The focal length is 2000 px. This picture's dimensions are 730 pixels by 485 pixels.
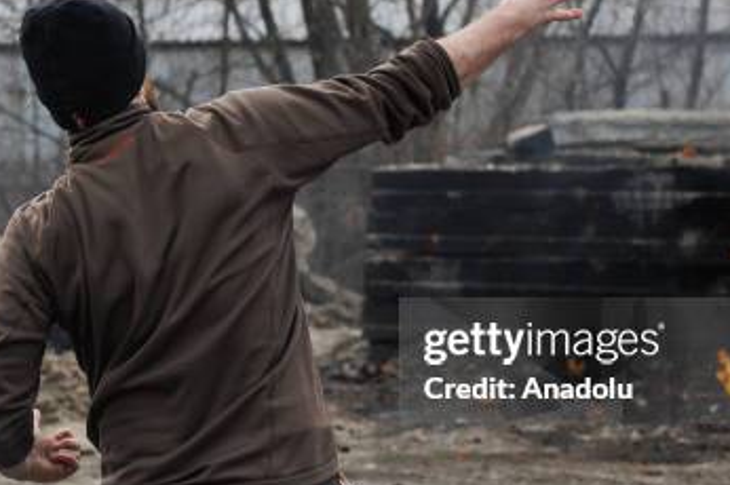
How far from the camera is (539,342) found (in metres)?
12.2

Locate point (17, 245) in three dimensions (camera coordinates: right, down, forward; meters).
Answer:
(-0.61, 0.01, 3.48)

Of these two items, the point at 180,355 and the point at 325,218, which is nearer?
the point at 180,355

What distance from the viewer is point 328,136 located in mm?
3563

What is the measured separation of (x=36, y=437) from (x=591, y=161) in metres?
9.77

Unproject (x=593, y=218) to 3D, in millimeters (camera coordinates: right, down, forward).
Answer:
(1381, -147, 12152)

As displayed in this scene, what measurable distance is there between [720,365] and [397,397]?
6.42ft

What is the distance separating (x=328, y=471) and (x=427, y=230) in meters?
9.01

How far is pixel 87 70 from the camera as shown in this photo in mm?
3485

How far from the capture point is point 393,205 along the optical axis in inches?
495

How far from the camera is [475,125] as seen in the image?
20.7 meters

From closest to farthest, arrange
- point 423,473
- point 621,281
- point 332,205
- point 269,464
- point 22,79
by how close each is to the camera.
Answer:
1. point 269,464
2. point 423,473
3. point 621,281
4. point 332,205
5. point 22,79

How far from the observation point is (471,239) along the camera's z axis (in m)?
12.4

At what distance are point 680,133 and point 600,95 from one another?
780 centimetres

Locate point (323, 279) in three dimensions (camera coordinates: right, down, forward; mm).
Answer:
(-364, 327, 17724)

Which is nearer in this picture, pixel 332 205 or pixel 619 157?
pixel 619 157

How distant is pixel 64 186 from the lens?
3.48 metres

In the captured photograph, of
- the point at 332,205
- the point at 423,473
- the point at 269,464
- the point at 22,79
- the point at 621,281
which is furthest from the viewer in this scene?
the point at 22,79

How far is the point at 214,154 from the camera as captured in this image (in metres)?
3.47

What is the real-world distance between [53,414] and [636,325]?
3.52 meters

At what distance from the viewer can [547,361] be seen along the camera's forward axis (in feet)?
39.6

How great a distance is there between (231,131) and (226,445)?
55 cm
